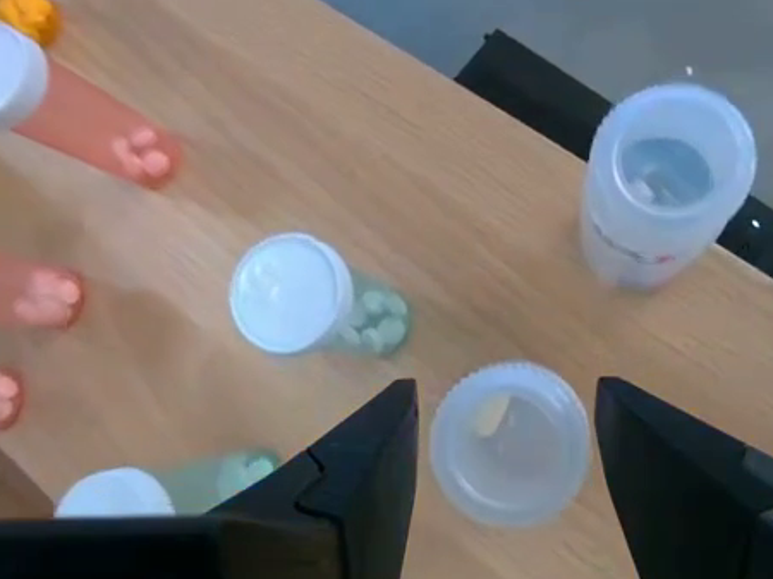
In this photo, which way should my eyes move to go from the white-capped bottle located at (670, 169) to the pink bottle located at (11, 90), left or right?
left
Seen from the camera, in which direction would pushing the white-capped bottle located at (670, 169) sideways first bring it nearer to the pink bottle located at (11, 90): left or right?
left
